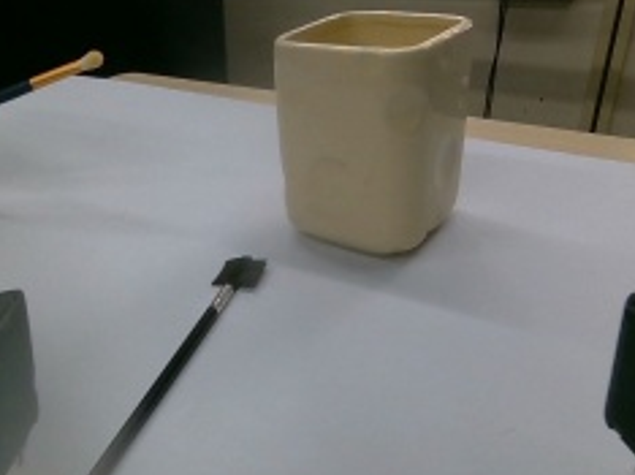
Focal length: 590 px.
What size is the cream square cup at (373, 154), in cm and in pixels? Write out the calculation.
Physical size ≈ 13.7 cm
Edge pixels: (373, 12), (373, 251)
Size in the image = 251 − 12 = 239 px
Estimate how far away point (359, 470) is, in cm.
20.7
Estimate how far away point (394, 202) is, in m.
0.294
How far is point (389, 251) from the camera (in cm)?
31.0
